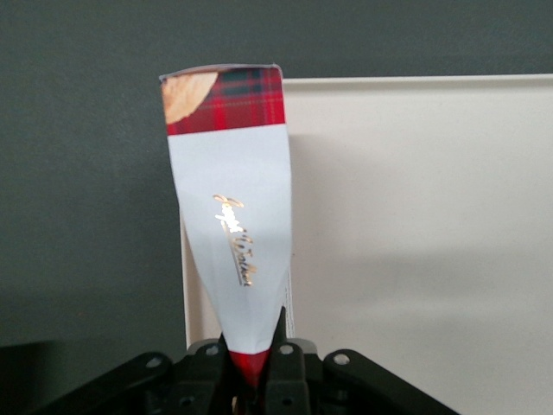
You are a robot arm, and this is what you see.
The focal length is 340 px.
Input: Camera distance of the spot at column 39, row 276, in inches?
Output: Approximately 9.1 inches.
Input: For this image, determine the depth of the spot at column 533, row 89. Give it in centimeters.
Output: Approximately 23.5 centimeters.
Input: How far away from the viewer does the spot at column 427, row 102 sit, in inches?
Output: Approximately 9.2 inches.
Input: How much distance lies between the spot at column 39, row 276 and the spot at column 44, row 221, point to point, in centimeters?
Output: Approximately 3.8 centimeters.
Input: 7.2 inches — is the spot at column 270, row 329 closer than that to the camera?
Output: Yes.
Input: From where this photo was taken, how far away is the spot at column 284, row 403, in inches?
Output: Approximately 3.3 inches.
